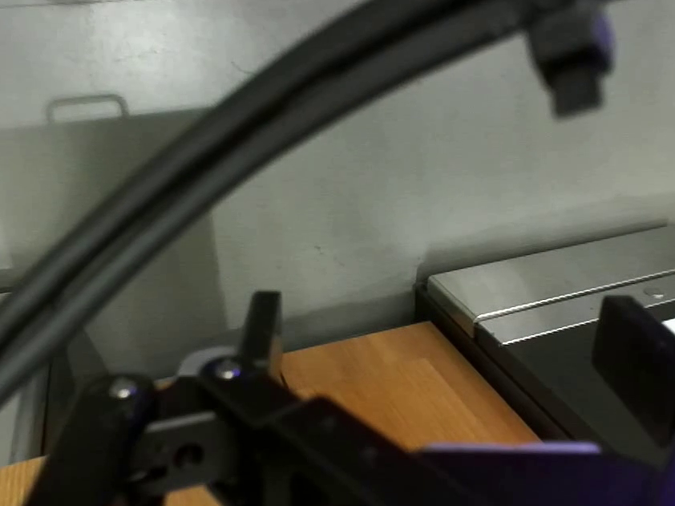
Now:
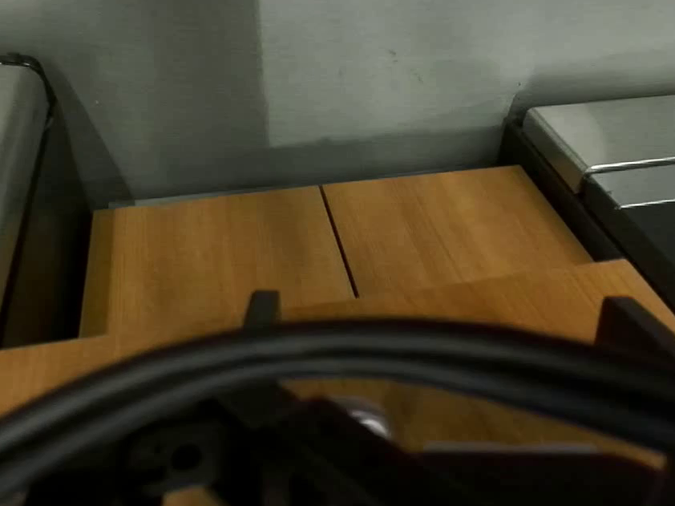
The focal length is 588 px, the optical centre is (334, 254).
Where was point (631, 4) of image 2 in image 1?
[487, 195]
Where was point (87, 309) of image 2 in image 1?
hidden
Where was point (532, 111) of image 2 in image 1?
[431, 278]
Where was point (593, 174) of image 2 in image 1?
[480, 321]
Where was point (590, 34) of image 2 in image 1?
[463, 218]
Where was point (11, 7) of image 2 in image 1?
[25, 249]
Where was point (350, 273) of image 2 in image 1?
hidden
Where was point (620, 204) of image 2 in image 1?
[502, 342]
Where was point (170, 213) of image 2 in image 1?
hidden
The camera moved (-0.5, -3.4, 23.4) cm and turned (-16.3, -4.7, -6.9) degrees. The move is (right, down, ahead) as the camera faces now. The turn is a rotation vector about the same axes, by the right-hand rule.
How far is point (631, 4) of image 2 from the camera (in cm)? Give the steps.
Match in image 1: (487, 195)
Lens distortion: small
Corrected for the turn = (487, 195) rotated by (16.3, 4.7, 6.9) degrees = (570, 37)
Parallax in x = 570 - 631 = -61 px
Pixels from centre = 570 - 334 = 236 px
Depth = (focal length · move right - pixels from centre · move ahead) / parallax = (588 · (-0.5) - 236 · 23.4) / (-61) = (-294 - 5522.4) / (-61) = -5816.4 / (-61) = 95.4 cm
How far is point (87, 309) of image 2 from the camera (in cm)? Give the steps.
Match in image 1: hidden, so can't triangulate
Depth ≈ 75.5 cm
